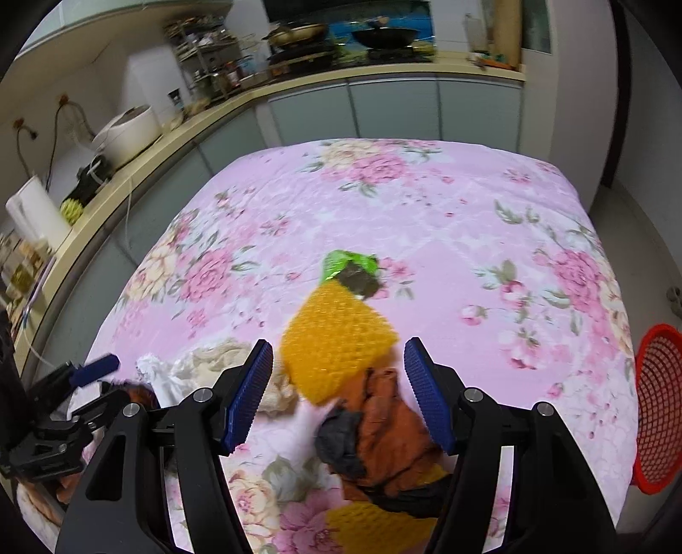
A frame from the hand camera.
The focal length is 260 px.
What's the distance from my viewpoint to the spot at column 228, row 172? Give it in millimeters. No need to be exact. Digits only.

447

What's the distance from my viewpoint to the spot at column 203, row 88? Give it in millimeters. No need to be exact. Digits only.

973

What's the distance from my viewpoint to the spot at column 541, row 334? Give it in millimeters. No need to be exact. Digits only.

163

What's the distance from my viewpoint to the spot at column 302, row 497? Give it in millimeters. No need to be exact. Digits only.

131

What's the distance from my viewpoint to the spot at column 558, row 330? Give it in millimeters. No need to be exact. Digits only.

159

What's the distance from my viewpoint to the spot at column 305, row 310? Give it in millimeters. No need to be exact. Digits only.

188

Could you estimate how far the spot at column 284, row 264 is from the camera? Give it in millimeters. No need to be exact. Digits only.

274

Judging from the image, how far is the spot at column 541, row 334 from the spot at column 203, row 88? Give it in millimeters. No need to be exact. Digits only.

1598

